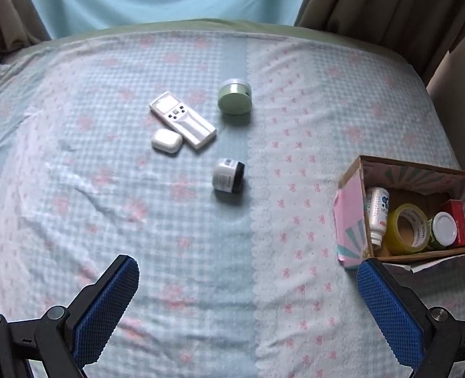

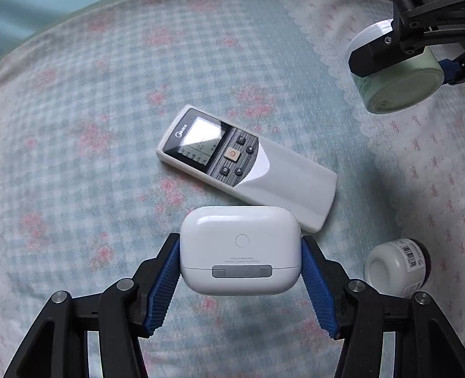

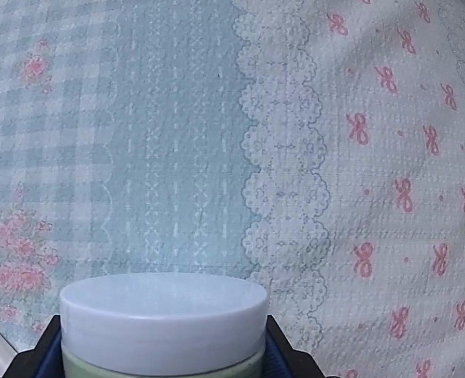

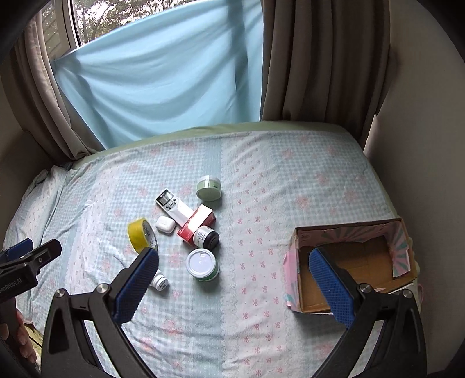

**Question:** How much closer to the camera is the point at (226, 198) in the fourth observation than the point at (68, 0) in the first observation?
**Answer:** 177 millimeters

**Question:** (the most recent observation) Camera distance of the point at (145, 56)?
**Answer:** 596 millimeters

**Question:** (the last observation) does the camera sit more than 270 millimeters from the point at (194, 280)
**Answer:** Yes

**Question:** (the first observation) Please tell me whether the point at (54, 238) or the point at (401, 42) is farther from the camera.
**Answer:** The point at (401, 42)

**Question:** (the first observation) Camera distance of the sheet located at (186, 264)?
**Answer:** 404 millimeters

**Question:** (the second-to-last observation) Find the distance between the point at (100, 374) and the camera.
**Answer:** 64 millimeters

